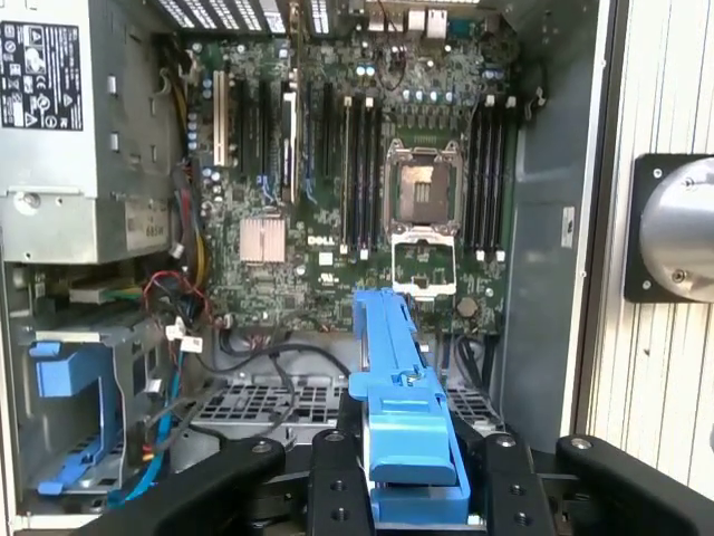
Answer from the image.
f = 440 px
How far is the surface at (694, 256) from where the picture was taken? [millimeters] The surface at (694, 256) sits about 431 millimeters away.
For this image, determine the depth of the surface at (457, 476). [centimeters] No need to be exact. It's 11 centimeters away.
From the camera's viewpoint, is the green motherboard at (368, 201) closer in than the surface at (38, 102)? No
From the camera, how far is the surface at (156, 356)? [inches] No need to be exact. About 15 inches from the camera.
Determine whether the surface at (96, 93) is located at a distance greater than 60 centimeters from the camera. No
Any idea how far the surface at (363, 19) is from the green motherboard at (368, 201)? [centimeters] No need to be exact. Roughly 17 centimeters in a straight line.
